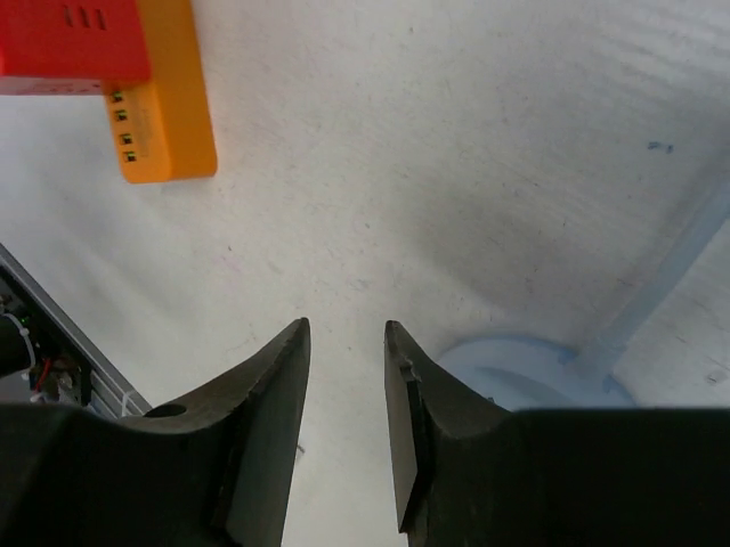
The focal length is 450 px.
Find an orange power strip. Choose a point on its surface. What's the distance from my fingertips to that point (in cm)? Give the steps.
Where the fingertips would meet: pixel (346, 329), depth ≈ 14.9 cm
Orange power strip: pixel (157, 116), depth ≈ 22.2 cm
Forward = object depth − fingertip depth = 22.2 − 14.9 = 7.3 cm
Right of the fingertips ≈ -9.7 cm
Down from the fingertips ≈ -9.8 cm
Total distance = √(forward² + right² + down²) = √(7.3² + (-9.7)² + (-9.8)²) = 15.6 cm
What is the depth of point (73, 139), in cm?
33.7
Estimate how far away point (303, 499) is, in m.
0.299
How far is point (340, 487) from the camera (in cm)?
27.3
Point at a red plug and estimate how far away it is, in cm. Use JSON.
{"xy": [62, 48], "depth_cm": 17.9}
